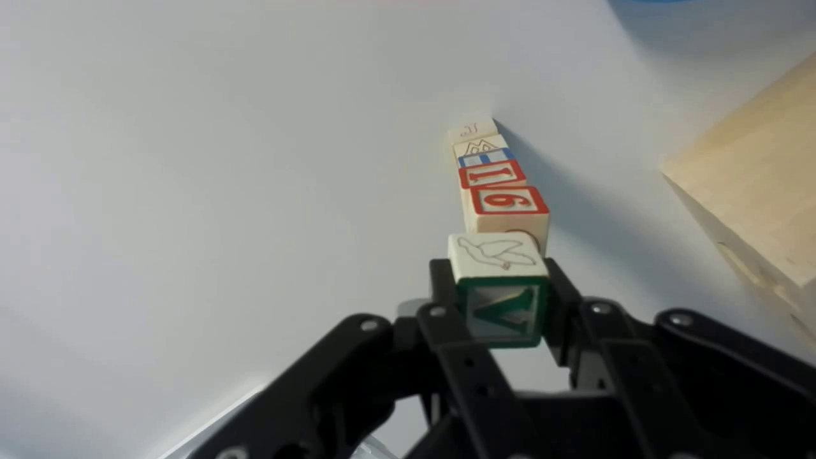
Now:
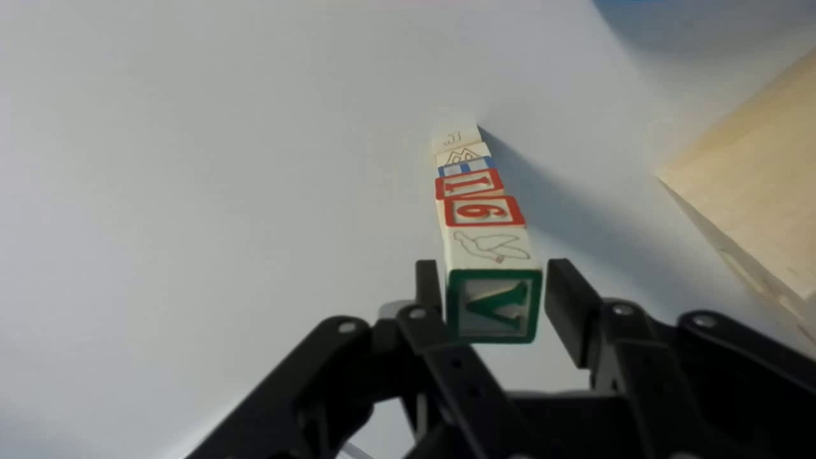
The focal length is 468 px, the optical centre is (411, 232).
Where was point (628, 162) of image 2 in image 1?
[635, 157]
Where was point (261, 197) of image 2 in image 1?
[280, 183]
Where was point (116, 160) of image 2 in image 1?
[139, 144]
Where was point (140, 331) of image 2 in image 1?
[155, 312]
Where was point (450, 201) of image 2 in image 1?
[476, 190]
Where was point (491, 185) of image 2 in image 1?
[513, 175]
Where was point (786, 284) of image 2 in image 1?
[784, 272]
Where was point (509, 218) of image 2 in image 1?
[533, 207]
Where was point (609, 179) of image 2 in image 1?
[616, 173]
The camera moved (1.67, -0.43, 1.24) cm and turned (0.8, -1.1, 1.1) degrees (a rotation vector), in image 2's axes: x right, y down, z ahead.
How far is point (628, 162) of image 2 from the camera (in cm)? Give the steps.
In image 1: (635, 157)
Lens distortion: small
With the camera's turn undone = (635, 157) rotated by (-0.8, 1.1, -1.1) degrees = (644, 159)
Shift in x = 644 - 628 = 16 px
Pixels from centre = 644 - 411 = 233 px
Depth = (focal length * move right - pixels from centre * move ahead) / shift = (468 * 1.67 - 233 * 1.24) / 16 = (781.56 - 288.92) / 16 = 492.64 / 16 = 30.8 cm
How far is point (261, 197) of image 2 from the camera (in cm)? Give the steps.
In image 1: (280, 183)
Lens distortion: small
With the camera's turn undone = (280, 183) rotated by (-0.8, 1.1, -1.1) degrees = (289, 192)
Shift in x = 289 - 261 = 28 px
Pixels from centre = 289 - 411 = -122 px
Depth = (focal length * move right - pixels from centre * move ahead) / shift = (468 * 1.67 - (-122) * 1.24) / 28 = (781.56 - (-151.28)) / 28 = 932.84 / 28 = 33.3 cm
